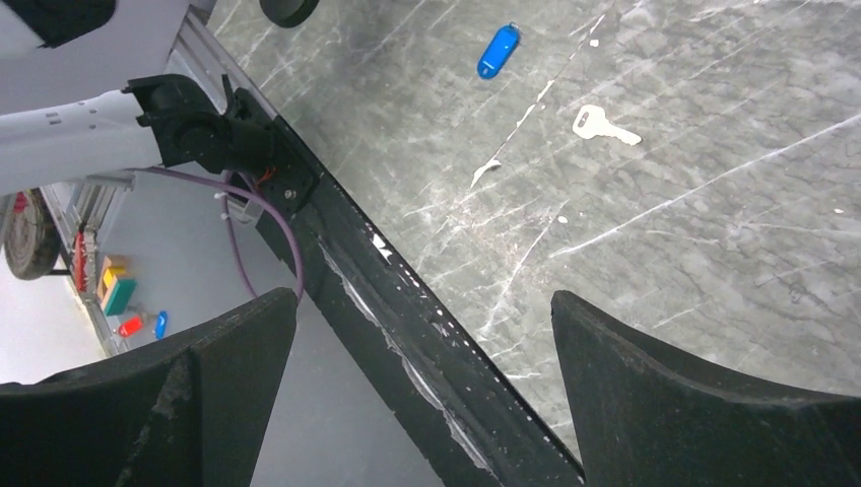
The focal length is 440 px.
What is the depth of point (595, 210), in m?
0.347
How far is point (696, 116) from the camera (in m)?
0.312
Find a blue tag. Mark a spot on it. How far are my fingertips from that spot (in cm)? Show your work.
Where the fingertips would meet: pixel (421, 296), depth ≈ 14.9 cm
Blue tag: pixel (507, 40), depth ≈ 38.3 cm
Ahead = object depth - fingertip depth = 38.3 - 14.9 = 23.4 cm
Right of the fingertips ≈ 6.6 cm
Down from the fingertips ≈ -19.5 cm
Total distance = √(ahead² + right² + down²) = √(23.4² + 6.6² + (-19.5)²) = 31.2 cm
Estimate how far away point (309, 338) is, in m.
0.509
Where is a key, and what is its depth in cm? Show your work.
Position in the image: (593, 126)
Opposite edges: (578, 116), (635, 144)
Size in pixels = √((635 - 578)² + (144 - 116)²) = 64 px
Physical size ≈ 5.0 cm
Distance from the camera = focal length · physical size / size in pixels = 440 · 5.0 / 64 = 34.4 cm
